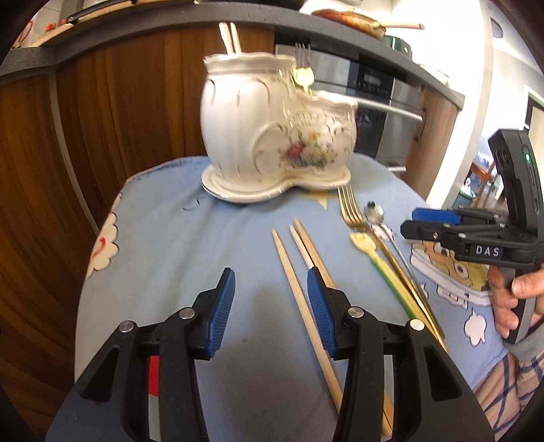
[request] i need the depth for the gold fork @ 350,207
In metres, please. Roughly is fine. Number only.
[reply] 0.23
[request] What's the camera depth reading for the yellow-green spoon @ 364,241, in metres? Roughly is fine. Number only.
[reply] 0.19
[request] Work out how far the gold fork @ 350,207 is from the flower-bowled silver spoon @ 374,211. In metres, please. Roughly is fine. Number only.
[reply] 0.03
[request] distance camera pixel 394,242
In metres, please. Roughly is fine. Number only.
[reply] 0.19
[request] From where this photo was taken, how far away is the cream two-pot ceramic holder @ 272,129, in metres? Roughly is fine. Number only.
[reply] 0.16
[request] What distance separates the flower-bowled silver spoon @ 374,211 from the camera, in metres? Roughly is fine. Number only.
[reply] 0.22
